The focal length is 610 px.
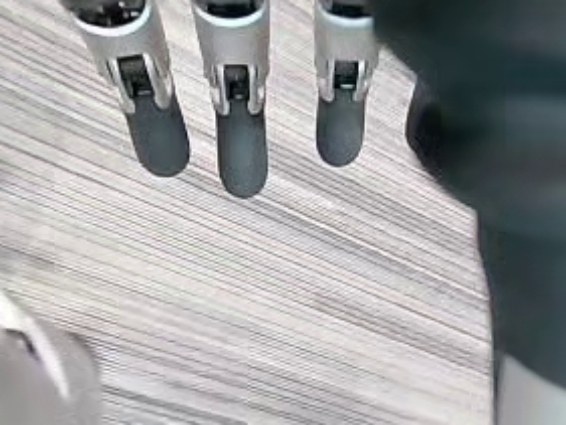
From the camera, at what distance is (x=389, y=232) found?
2.419 feet

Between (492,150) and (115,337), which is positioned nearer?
(492,150)

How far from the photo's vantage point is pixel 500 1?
0.06m

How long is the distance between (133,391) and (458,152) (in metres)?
0.55

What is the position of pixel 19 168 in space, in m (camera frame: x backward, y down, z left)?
(-0.536, -0.038, 0.232)

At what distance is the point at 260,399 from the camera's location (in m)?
0.62

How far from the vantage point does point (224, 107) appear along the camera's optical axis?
6.58 inches

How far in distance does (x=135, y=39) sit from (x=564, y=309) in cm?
10.5

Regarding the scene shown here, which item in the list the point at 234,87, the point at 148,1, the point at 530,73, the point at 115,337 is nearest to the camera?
the point at 530,73

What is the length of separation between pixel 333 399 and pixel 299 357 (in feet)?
0.22

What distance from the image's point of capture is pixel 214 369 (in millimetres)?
604

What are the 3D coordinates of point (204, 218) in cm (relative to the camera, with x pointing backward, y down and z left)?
(-62.1, 0.6, 8.0)

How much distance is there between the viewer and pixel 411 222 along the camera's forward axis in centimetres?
75.6

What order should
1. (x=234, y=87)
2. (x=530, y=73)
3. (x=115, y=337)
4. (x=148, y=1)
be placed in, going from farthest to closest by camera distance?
(x=115, y=337)
(x=234, y=87)
(x=148, y=1)
(x=530, y=73)

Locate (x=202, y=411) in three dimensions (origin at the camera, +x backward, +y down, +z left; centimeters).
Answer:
(-59.2, 20.0, 8.1)

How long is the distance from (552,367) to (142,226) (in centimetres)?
54.4

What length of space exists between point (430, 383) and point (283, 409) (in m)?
0.21

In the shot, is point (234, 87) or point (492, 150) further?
point (234, 87)

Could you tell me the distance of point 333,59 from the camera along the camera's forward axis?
15.9cm

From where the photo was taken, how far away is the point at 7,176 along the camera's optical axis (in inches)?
20.88

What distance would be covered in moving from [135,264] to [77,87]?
171 millimetres

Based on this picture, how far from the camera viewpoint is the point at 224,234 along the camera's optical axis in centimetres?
62.9
